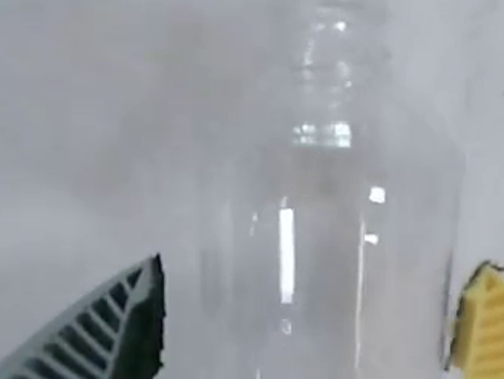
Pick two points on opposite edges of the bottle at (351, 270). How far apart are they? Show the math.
Physical size ~ 4.8 cm
Edges: (201, 270), (448, 270)
Size in pixels = 448 - 201 = 247 px
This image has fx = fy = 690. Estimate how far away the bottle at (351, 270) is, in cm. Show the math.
Distance from the camera = focal length * physical size / size in pixels = 690 * 4.8 / 247 = 13.4 cm
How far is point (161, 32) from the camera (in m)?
0.125
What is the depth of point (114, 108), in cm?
13.1
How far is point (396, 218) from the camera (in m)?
0.131
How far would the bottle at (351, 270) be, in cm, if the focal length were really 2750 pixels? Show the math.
Distance from the camera = focal length * physical size / size in pixels = 2750 * 4.8 / 247 = 53.4 cm
